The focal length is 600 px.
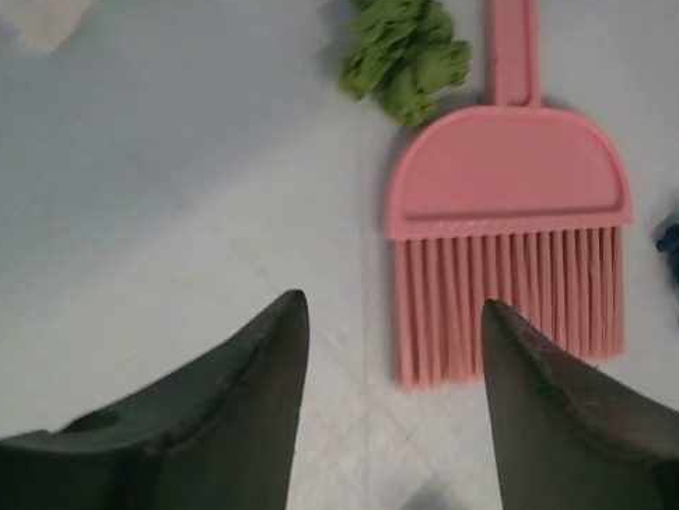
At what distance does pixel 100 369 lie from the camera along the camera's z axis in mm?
213

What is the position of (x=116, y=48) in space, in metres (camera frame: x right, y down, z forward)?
(-0.073, -0.069, 0.205)

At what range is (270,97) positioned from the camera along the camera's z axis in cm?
22.1

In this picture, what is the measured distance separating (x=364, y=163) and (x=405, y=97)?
30mm

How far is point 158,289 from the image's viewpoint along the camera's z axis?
216 mm

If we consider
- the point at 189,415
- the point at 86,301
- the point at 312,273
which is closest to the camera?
the point at 189,415

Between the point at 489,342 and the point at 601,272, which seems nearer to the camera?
the point at 489,342

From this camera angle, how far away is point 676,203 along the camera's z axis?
0.930ft

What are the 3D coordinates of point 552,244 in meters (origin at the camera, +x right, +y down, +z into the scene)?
(0.095, -0.005, 0.261)

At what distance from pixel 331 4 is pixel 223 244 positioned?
9.8 centimetres

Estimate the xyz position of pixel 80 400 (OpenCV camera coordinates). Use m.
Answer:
(-0.086, 0.048, 0.212)

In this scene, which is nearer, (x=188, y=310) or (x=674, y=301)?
(x=188, y=310)

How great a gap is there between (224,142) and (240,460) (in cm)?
15.1

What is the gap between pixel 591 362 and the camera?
10.79 inches

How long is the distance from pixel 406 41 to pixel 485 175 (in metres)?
0.06

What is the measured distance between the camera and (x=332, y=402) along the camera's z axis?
0.24 meters

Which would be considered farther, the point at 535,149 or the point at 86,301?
the point at 535,149

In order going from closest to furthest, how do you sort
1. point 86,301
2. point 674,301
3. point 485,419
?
point 485,419, point 86,301, point 674,301

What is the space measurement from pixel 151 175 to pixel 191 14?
0.188ft

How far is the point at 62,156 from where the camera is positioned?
20.3 cm

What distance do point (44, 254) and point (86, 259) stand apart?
12mm

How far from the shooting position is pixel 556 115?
9.88 inches

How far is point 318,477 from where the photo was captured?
239 millimetres
